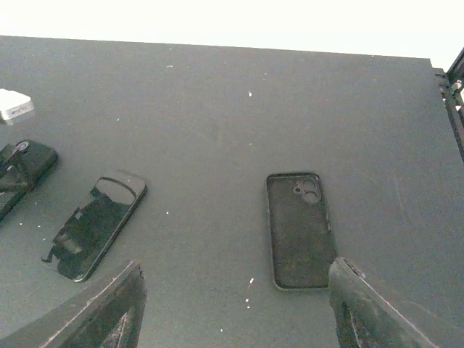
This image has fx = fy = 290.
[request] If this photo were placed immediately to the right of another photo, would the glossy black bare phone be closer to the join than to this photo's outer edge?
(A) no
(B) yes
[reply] B
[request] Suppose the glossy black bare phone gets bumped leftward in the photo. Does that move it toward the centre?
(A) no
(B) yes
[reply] A
